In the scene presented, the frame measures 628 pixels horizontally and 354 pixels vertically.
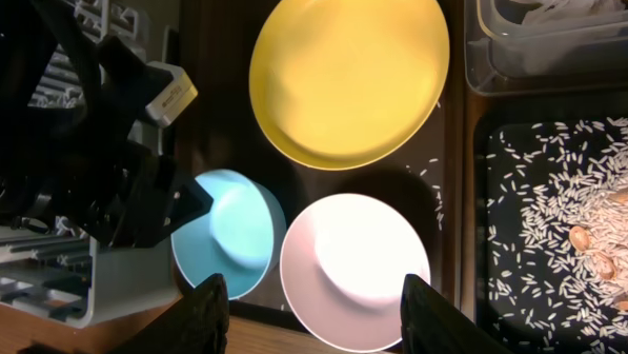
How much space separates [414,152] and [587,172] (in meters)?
0.120

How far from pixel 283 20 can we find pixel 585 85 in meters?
0.258

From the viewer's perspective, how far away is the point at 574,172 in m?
0.244

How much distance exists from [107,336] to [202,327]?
1.553ft

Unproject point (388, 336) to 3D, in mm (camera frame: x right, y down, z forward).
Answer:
(59, 126, 269)

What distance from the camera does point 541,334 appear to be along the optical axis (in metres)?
0.248

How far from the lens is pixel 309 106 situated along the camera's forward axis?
33.4cm

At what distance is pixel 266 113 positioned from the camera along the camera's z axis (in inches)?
13.52

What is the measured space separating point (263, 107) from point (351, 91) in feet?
0.296

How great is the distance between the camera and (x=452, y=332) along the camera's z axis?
64mm

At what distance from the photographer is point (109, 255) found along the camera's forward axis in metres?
0.326

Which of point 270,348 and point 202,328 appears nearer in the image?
point 202,328

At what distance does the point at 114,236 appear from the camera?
21.9 centimetres

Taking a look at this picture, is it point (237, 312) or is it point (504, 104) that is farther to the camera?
point (237, 312)

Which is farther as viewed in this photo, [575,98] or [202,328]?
[575,98]

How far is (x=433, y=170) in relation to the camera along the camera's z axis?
284mm

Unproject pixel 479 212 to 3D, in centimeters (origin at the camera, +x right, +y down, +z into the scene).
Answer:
(13.0, 2.8, 26.8)
